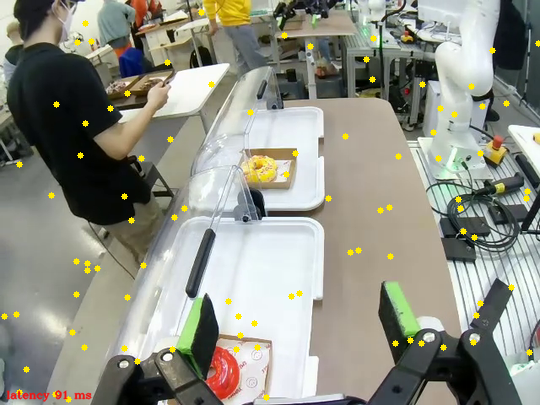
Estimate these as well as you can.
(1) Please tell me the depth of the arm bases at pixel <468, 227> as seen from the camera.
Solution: 708mm
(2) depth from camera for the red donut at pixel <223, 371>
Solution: 399mm
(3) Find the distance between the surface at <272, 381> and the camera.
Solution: 406mm
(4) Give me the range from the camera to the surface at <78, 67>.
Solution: 601mm
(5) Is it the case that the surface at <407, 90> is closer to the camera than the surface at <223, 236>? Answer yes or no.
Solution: No
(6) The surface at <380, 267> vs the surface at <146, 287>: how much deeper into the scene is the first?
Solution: 141mm
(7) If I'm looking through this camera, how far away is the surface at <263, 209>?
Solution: 624mm
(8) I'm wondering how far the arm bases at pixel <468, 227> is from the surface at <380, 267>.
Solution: 385mm
